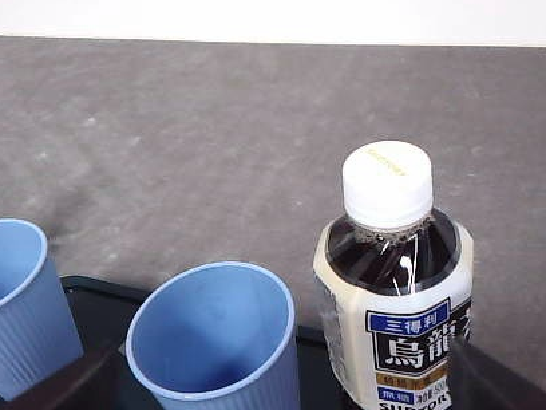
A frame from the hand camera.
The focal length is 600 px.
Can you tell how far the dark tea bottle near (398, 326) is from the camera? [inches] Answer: Close to 8.4 inches.
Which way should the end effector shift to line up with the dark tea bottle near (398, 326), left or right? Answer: That's right.
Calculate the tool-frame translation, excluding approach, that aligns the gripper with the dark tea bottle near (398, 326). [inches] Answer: Shift 1.6 inches to the right and 1.6 inches down.
